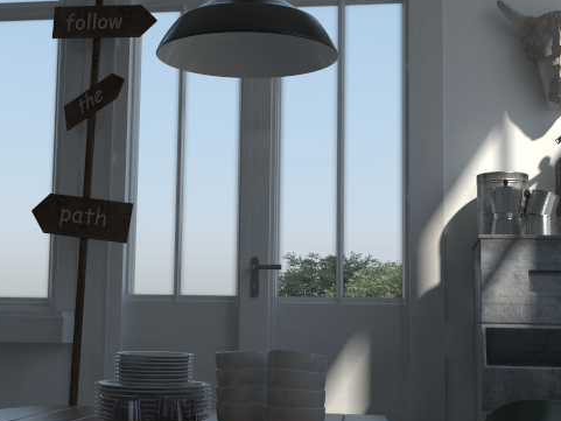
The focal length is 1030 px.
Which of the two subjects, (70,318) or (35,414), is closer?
(35,414)

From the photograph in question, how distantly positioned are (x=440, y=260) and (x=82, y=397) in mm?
1659

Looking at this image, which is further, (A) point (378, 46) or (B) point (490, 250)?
(A) point (378, 46)

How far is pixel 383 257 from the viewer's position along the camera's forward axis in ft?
14.7

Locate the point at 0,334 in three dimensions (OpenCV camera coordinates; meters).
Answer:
(-1.21, 0.54, 4.44)

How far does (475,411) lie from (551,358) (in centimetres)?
47

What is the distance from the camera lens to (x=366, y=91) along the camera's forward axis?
180 inches

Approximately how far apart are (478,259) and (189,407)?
6294mm

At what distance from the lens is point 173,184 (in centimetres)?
464

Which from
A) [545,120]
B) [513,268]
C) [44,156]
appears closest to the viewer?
[513,268]

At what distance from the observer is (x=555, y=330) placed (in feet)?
12.0

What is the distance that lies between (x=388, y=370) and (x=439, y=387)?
22 centimetres

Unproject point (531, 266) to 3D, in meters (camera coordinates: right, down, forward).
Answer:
(0.88, 0.20, 3.69)

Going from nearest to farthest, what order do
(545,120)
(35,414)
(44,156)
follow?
(35,414) < (545,120) < (44,156)

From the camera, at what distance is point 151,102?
4699 millimetres

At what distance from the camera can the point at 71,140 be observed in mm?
4652

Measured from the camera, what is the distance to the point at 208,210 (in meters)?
4.61

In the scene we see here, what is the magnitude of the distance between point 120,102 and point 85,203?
0.53 metres

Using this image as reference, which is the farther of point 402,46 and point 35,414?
point 402,46

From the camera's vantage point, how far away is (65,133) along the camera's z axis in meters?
4.66

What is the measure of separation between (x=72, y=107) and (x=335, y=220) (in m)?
1.27

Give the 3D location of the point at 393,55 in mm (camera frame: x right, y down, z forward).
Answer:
(496, -683, 4564)

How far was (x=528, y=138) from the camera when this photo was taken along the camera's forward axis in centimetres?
438
